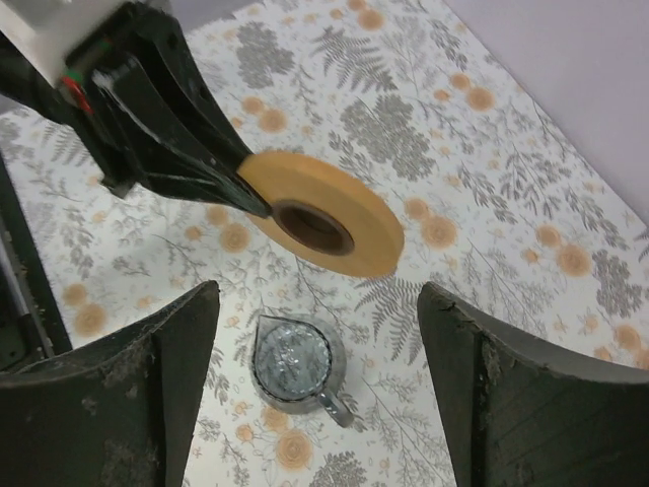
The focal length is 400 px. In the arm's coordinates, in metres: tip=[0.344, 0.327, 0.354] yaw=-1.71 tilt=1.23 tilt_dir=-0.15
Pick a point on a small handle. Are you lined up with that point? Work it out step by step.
Small handle: pixel (335, 406)
Going straight down, the gripper lands at: (317, 351)
Offset right in the picture ≈ 0.016 m
Offset up in the picture ≈ -0.049 m
Picture right, in the arm's axes = (cos(yaw), sin(yaw)) = (cos(-1.71), sin(-1.71)) = (-0.139, -0.990)
Picture up, in the arm's axes = (-sin(yaw), cos(yaw)) = (0.990, -0.139)
Move = offset right * picture right + offset up * picture up = 0.016 * (-0.139, -0.990) + (-0.049) * (0.990, -0.139) = (-0.051, -0.009) m
Goal = tip + move = (0.344, 0.327) + (-0.051, -0.009) = (0.293, 0.318) m
Distance to move = sqrt((-0.051)^2 + (-0.009)^2) = 0.052 m
Lined up (within 0.02 m)? 0.052 >= 0.02, so no
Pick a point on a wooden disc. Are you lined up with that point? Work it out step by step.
Wooden disc: pixel (328, 218)
Going straight down, the gripper lands at: (317, 351)
Offset right in the picture ≈ 0.007 m
Offset up in the picture ≈ 0.063 m
Picture right, in the arm's axes = (cos(yaw), sin(yaw)) = (cos(-1.71), sin(-1.71)) = (-0.139, -0.990)
Picture up, in the arm's axes = (-sin(yaw), cos(yaw)) = (0.990, -0.139)
Move = offset right * picture right + offset up * picture up = 0.007 * (-0.139, -0.990) + 0.063 * (0.990, -0.139) = (0.061, -0.016) m
Goal = tip + move = (0.344, 0.327) + (0.061, -0.016) = (0.405, 0.311) m
Distance to move = sqrt(0.061^2 + (-0.016)^2) = 0.063 m
Lined up (within 0.02 m)? 0.063 >= 0.02, so no
